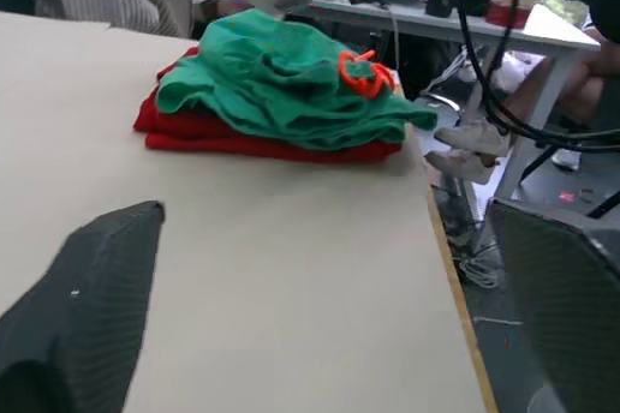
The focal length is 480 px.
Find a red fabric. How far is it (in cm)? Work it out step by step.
Position in the image: (182, 131)
Edges: (139, 115), (349, 163)
Size in pixels = √((349 - 139)² + (163 - 115)²) = 215 px
Physical size ≈ 18.3 cm
Distance from the camera = focal length × physical size / size in pixels = 480 × 18.3 / 215 = 40.9 cm
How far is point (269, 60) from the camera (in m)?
0.382
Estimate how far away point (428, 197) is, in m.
0.374
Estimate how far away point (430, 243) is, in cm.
32.1
